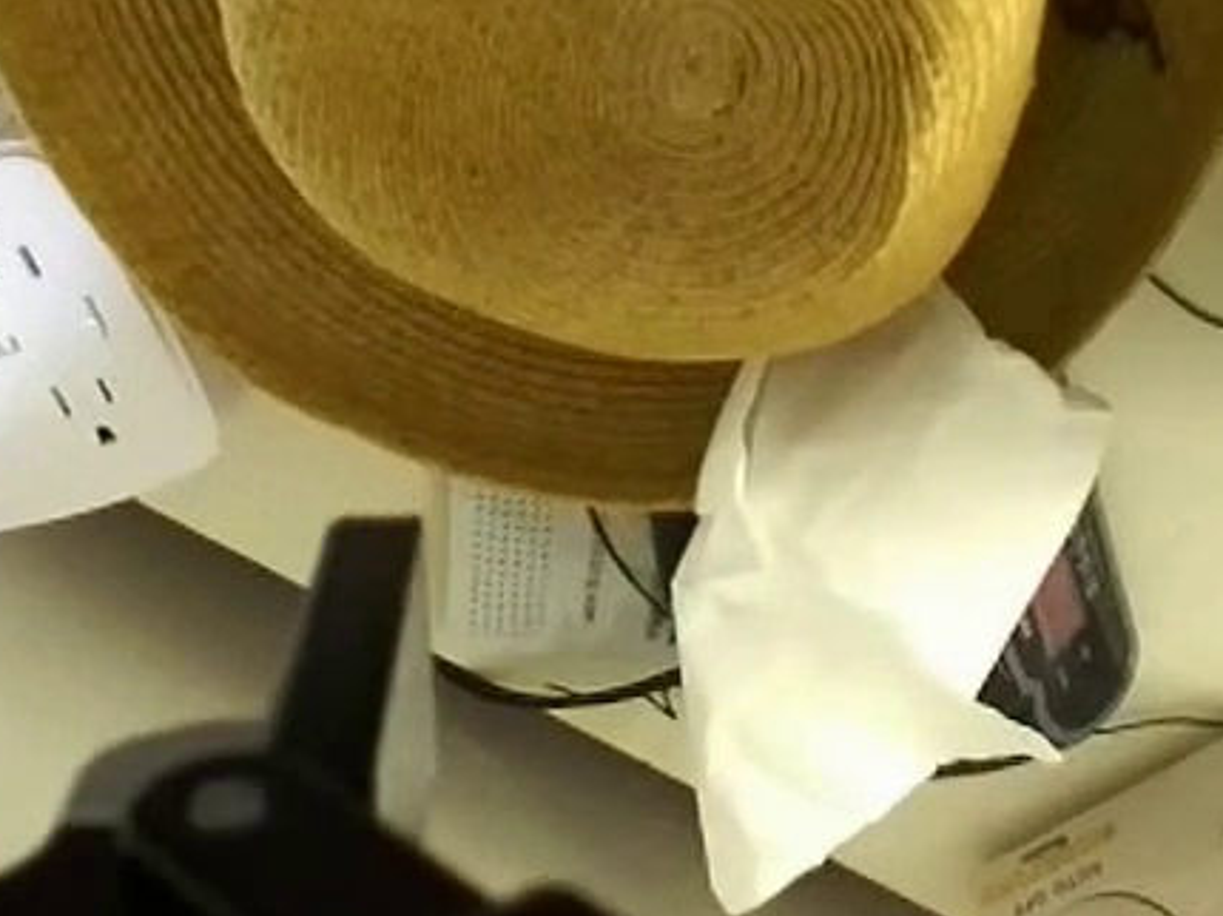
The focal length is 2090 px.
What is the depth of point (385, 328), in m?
0.49
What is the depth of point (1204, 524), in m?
0.54
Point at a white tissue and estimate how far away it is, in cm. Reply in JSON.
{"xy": [903, 456], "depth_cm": 44.1}
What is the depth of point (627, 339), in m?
0.41
